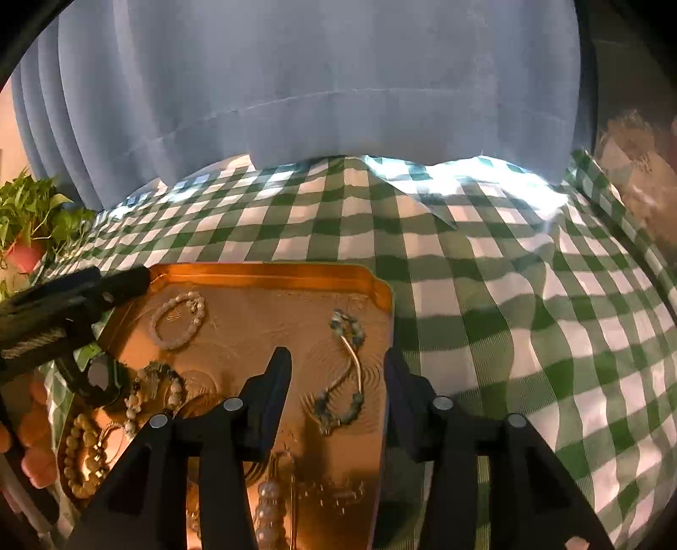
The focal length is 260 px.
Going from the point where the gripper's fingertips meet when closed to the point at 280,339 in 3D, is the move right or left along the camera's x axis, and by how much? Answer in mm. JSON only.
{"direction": "left", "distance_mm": 39}

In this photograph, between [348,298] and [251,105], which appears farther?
[251,105]

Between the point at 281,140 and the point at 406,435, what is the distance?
0.340 meters

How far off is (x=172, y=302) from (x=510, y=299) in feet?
0.897

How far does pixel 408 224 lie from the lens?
0.230 m

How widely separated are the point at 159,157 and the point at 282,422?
46.8 cm

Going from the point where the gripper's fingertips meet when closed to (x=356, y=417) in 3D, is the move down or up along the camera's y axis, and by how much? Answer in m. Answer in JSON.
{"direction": "down", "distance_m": 0.034}

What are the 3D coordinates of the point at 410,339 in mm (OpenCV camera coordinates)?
(46, 33, 156)

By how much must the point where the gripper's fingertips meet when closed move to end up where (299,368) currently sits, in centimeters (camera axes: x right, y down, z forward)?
(-2.4, 1.3, 2.3)

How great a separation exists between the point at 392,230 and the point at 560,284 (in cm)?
16.2

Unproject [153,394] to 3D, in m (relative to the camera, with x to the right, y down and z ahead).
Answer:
(-0.132, 0.077, 0.140)

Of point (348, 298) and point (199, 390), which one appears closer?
point (199, 390)

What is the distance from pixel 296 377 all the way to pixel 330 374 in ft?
0.068

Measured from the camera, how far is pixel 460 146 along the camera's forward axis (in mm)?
254

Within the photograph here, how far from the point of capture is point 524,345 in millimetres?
130

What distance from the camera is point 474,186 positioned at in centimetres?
27.7

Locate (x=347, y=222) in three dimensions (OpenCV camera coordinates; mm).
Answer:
(10, -61, 241)

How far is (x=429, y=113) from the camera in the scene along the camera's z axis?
0.761 ft

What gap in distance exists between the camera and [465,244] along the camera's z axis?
0.206 metres

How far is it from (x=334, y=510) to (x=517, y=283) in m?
0.188

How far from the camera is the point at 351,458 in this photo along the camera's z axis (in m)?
0.112

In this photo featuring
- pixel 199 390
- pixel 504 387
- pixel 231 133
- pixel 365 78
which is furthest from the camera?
pixel 231 133

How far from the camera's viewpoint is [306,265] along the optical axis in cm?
19.0

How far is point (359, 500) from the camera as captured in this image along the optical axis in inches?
3.76

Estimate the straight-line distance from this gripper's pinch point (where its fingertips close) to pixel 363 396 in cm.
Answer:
2.9

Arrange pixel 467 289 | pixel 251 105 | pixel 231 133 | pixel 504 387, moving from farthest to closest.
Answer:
pixel 231 133 > pixel 251 105 > pixel 467 289 > pixel 504 387

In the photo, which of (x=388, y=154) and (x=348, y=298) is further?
(x=388, y=154)
